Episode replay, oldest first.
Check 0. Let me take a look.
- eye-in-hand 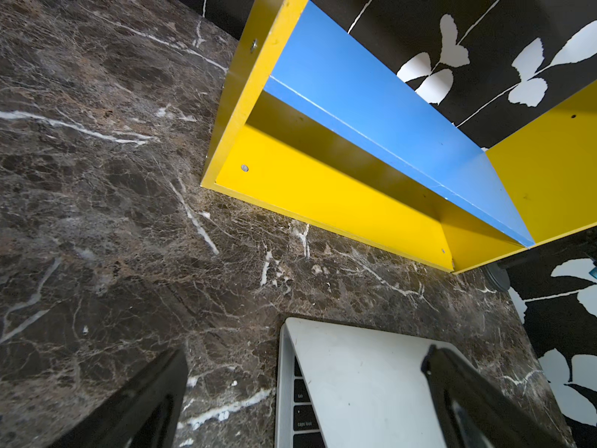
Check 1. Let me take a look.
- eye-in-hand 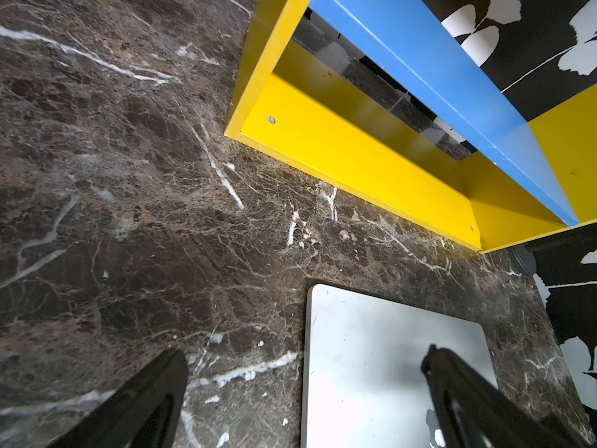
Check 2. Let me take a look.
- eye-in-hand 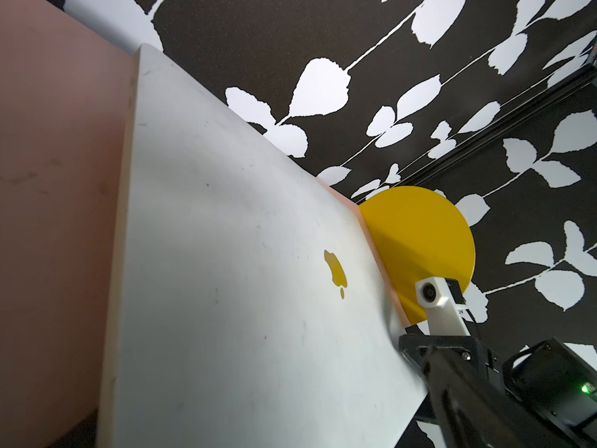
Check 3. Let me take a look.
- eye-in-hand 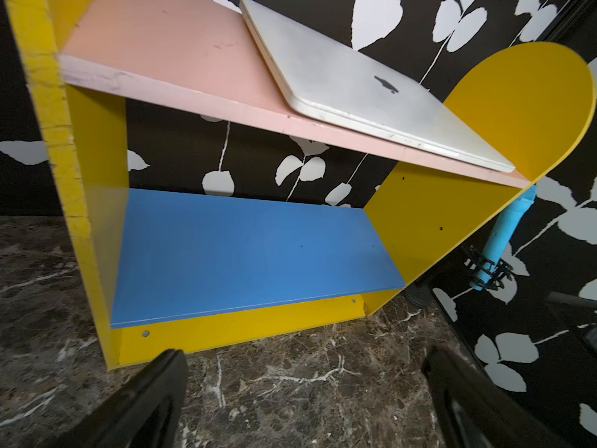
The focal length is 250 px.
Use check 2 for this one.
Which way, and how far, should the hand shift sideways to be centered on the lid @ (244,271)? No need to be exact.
3 centimeters to the left to line up with the lid @ (244,271).
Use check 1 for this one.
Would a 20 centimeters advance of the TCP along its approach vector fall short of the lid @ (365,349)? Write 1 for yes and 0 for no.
0
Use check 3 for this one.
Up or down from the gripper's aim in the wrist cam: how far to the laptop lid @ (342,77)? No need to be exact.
9 centimeters up.
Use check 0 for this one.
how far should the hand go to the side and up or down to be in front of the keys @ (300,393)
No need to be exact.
Jog 0 centimeters to the left and 15 centimeters down.
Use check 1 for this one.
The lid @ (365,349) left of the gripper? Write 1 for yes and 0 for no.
0
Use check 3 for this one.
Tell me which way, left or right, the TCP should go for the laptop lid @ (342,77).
Right!
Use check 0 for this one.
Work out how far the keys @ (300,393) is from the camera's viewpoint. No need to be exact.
Approximately 22 centimeters.
